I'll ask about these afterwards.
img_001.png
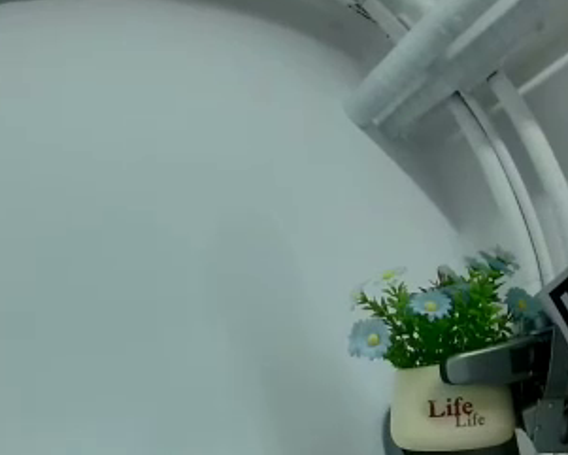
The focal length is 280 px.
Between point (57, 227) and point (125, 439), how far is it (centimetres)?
43.9 centimeters
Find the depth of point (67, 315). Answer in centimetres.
38.4 centimeters
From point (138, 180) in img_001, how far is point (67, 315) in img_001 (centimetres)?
34.5 centimeters
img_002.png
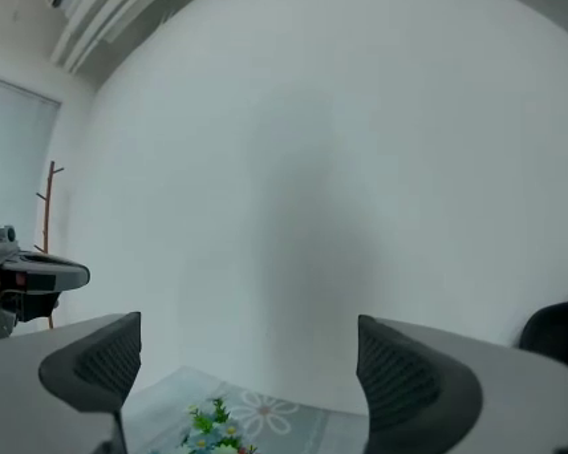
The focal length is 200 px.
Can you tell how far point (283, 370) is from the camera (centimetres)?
40.1 centimeters
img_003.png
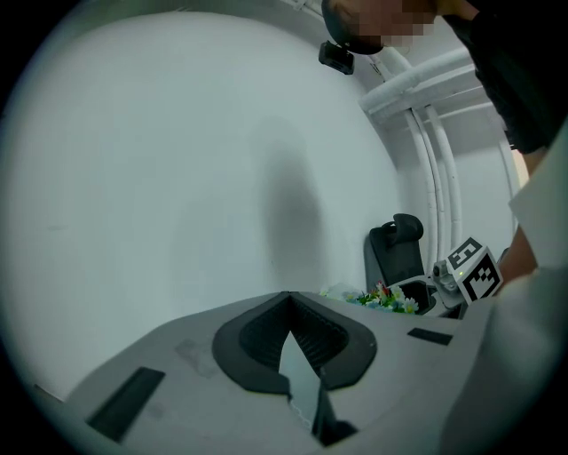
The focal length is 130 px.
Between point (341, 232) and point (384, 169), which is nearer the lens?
Point (341, 232)
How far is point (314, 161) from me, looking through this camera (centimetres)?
50.2 centimeters
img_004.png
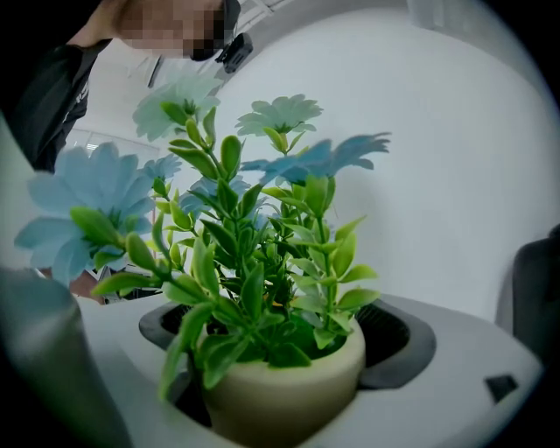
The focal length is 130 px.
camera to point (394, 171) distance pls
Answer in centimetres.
22.6 centimeters
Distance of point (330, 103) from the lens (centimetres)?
31.4 centimeters
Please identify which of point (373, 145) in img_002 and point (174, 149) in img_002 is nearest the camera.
Point (373, 145) in img_002
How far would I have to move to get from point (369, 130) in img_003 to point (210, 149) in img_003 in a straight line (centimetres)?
109.9 centimeters
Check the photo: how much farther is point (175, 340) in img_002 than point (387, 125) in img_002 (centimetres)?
13.9 centimeters
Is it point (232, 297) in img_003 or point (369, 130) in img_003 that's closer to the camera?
Point (232, 297) in img_003
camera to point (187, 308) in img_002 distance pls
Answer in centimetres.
50.6 centimeters
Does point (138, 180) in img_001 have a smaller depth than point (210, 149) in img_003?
No
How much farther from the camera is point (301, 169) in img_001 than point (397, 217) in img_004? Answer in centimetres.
68.8 centimeters
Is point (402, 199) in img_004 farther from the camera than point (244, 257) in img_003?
No
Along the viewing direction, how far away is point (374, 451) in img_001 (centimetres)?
64.0 centimeters
